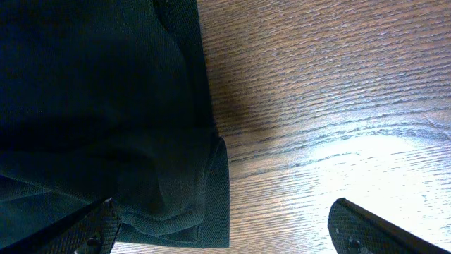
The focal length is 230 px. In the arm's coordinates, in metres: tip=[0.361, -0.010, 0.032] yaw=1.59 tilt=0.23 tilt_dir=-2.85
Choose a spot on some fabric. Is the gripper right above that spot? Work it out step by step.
Fabric: at (108, 134)
Spot straight below the gripper: (226, 180)
Offset right in the image: about -0.068 m
Offset up in the image: about 0.021 m
Image right, in the arm's axes = (cos(yaw), sin(yaw)) = (cos(1.59), sin(1.59)) = (-0.019, 1.000)
Image up, in the arm's axes = (-sin(yaw), cos(yaw)) = (-1.000, -0.019)
Move = offset right * image right + offset up * image up = -0.068 * (-0.019, 1.000) + 0.021 * (-1.000, -0.019) = (-0.020, -0.068) m
Target = tip + move = (0.361, -0.010) + (-0.020, -0.068) = (0.341, -0.078) m
Length of the move = sqrt((-0.020)^2 + (-0.068)^2) = 0.071 m
Lined up (within 0.02 m)? 0.071 >= 0.02, so no
